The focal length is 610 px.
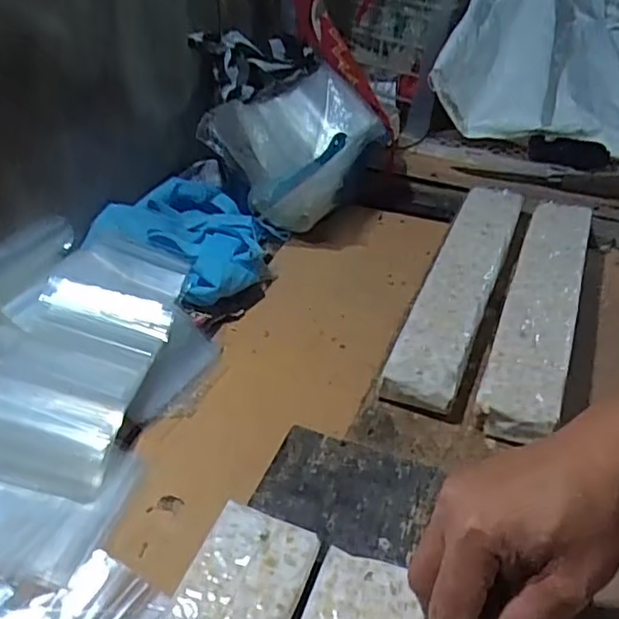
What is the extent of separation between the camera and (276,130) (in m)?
0.792

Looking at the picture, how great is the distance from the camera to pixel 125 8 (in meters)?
0.626

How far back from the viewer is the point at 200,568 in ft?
1.193

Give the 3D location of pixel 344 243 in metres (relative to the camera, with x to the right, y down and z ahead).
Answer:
(0.046, -0.087, 0.793)

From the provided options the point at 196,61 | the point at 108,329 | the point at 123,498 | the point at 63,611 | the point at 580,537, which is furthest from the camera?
the point at 196,61

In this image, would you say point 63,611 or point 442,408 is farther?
point 442,408

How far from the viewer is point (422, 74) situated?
2.819 ft

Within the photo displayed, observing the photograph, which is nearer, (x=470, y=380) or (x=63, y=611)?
(x=63, y=611)

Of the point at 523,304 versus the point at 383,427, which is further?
the point at 523,304

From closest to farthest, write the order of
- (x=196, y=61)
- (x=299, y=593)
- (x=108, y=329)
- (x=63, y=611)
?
(x=299, y=593), (x=63, y=611), (x=108, y=329), (x=196, y=61)

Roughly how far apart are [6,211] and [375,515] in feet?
1.398

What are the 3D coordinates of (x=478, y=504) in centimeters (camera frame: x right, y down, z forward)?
(8.3, 9.6, 29.8)

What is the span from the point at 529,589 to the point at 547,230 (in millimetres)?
487

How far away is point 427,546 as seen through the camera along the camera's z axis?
0.319 metres

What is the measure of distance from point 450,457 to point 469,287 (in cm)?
19.1

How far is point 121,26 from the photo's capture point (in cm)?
63.1

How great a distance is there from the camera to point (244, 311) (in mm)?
664

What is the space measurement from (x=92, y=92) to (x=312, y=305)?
32.5cm

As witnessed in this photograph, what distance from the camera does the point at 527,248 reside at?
0.656m

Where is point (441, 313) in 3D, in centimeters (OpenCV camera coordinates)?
(12.6, 0.4, 57.7)

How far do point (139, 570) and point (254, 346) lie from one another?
25.7 centimetres

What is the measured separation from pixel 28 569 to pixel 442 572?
0.987 feet

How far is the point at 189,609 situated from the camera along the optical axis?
34.4 centimetres
